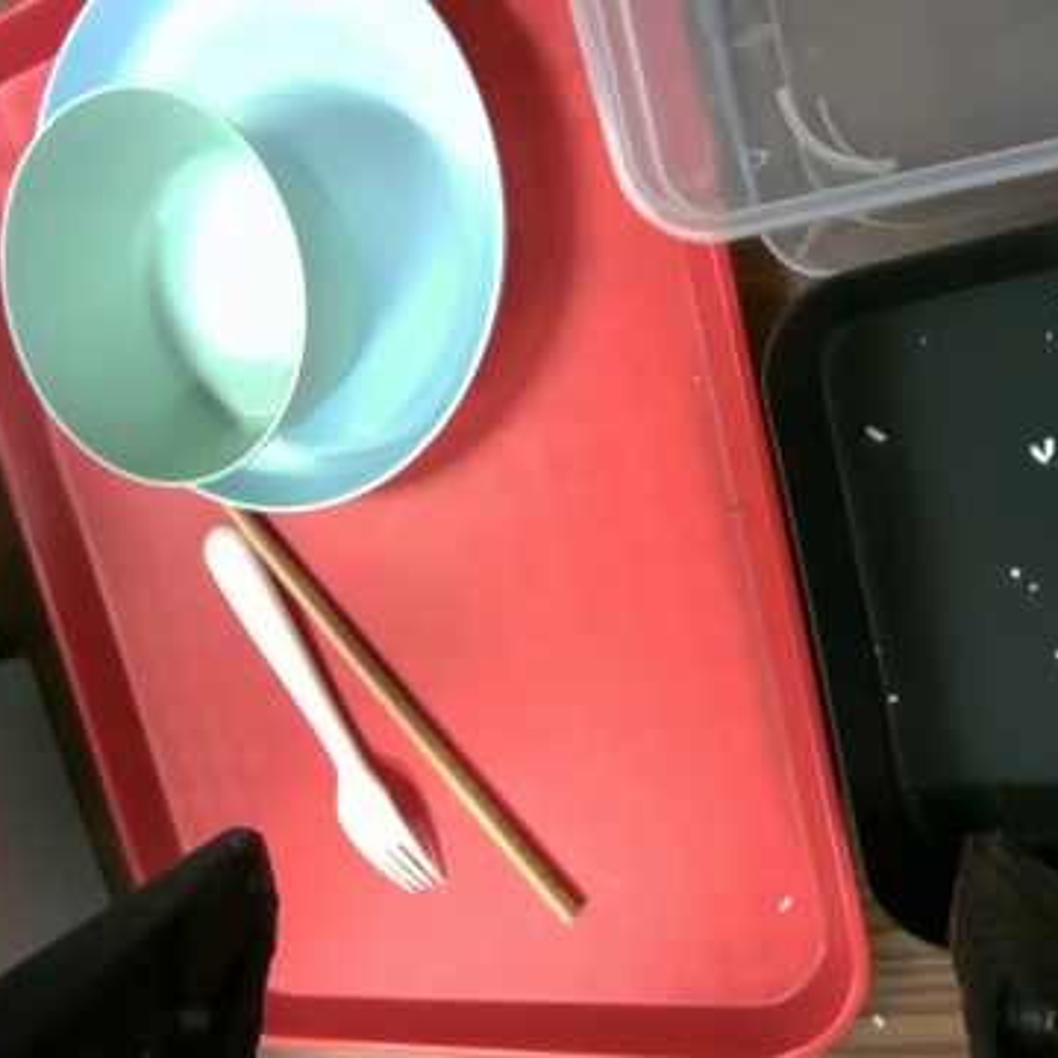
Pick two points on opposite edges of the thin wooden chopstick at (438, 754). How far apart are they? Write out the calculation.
Actual size ≈ 19.1 cm
Opposite edges: (236, 510), (572, 915)
Size in the image = √((572 − 236)² + (915 − 510)²) = 526 px
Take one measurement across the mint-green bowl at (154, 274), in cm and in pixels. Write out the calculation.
Actual size ≈ 12.1 cm
Opposite edges: (154, 89), (154, 483)
Size in the image = 483 − 89 = 394 px
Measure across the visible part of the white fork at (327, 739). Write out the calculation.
Actual size ≈ 15.6 cm
Opposite edges: (209, 532), (413, 889)
Size in the image = √((413 − 209)² + (889 − 532)²) = 411 px
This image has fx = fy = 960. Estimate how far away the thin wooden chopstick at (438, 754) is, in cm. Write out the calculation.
Distance = focal length × actual size ÷ size in the image = 960 × 19.1 ÷ 526 = 34.9 cm
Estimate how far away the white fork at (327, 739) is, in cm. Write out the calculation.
Distance = focal length × actual size ÷ size in the image = 960 × 15.6 ÷ 411 = 36.4 cm
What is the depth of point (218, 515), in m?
0.36
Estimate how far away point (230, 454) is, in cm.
31.9
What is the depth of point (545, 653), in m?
0.33
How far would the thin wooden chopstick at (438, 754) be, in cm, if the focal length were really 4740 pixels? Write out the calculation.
Distance = focal length × actual size ÷ size in the image = 4740 × 19.1 ÷ 526 = 172.1 cm
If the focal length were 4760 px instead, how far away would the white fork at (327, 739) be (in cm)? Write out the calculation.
Distance = focal length × actual size ÷ size in the image = 4760 × 15.6 ÷ 411 = 180.7 cm
